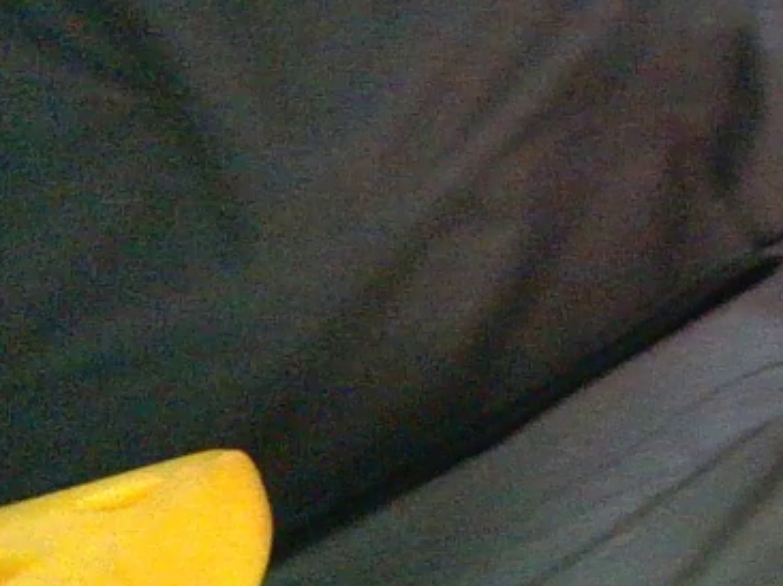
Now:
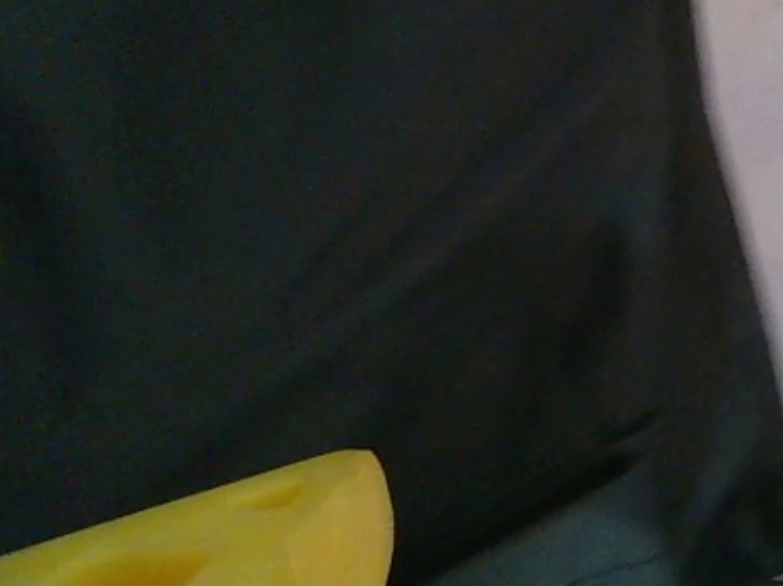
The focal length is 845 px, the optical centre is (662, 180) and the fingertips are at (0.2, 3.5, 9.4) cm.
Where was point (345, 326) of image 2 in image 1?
[471, 164]
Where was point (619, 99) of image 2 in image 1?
out of view
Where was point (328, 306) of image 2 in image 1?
[449, 148]
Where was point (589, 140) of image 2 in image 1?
out of view
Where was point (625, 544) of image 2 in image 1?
out of view
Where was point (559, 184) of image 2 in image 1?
out of view
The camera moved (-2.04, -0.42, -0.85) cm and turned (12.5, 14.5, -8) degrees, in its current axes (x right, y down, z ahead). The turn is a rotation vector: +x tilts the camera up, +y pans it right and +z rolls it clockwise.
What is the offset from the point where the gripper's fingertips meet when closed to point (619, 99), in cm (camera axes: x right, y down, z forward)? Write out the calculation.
Match in image 1: out of view, so can't triangulate
Depth by eye ~ 22.4 cm
Right of the camera = (x - centre x) * depth / focal length = (619 - 662) * 22.4 / 845 = -1.1 cm
Down from the camera = (y - centre y) * depth / focal length = (99 - 180) * 22.4 / 845 = -2.1 cm
Offset = (right, down, depth) - fingertips = (-1.1, -2.1, 22.4) - (0.2, 3.5, 9.4) = (-1.3, -5.6, 13.0) cm
Between the fingers? no
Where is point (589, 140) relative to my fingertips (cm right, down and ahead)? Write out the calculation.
Match in image 1: out of view, so can't triangulate
Depth by eye ~ 21.9 cm
Right of the camera = (x - centre x) * depth / focal length = (589 - 662) * 21.9 / 845 = -1.9 cm
Down from the camera = (y - centre y) * depth / focal length = (140 - 180) * 21.9 / 845 = -1.0 cm
Offset = (right, down, depth) - fingertips = (-1.9, -1.0, 21.9) - (0.2, 3.5, 9.4) = (-2.1, -4.5, 12.5) cm
Between the fingers? no
